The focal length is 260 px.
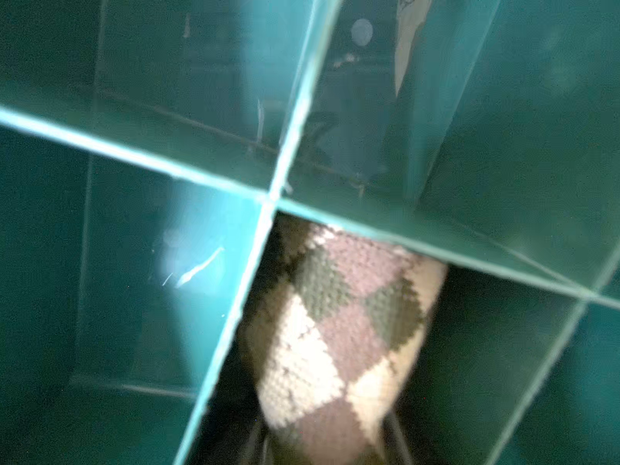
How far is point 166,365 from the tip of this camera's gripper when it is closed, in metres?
0.074

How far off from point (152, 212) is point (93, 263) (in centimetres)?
3.1

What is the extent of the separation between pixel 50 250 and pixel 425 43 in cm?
14.7

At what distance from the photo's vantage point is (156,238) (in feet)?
0.340

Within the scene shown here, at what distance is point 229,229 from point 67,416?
3.92 inches

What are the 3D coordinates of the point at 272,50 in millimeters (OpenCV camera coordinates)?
(-12, -57, 86)

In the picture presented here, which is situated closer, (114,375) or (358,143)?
(358,143)

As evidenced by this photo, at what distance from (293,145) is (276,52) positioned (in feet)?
0.198

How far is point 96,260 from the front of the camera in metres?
0.105

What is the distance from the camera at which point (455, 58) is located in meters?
0.092

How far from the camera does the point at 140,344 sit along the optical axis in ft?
0.387

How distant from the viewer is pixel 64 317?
107 mm

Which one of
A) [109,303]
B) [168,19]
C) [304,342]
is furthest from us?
[109,303]

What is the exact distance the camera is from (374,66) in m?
0.091

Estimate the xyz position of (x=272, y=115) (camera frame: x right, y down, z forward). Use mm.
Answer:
(-13, -39, 93)

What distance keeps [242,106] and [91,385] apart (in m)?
0.131

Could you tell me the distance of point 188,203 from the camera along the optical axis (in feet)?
0.329

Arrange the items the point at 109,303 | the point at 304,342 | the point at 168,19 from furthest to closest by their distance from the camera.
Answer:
1. the point at 109,303
2. the point at 168,19
3. the point at 304,342

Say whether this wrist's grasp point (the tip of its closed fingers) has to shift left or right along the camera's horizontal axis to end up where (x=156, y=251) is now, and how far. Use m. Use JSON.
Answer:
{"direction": "left", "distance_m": 0.064}

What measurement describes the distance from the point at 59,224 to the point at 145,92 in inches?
2.05

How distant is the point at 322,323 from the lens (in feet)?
0.191

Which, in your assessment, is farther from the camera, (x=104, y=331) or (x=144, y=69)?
(x=104, y=331)

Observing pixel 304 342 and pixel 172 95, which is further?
pixel 172 95

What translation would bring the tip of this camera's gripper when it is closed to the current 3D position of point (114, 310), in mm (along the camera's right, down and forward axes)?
(-84, -18, 17)

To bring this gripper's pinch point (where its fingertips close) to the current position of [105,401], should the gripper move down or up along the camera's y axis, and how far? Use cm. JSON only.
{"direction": "down", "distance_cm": 2.1}

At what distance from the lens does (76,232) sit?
0.326ft

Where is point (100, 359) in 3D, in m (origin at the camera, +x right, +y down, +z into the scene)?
(-0.090, 0.051, 0.119)
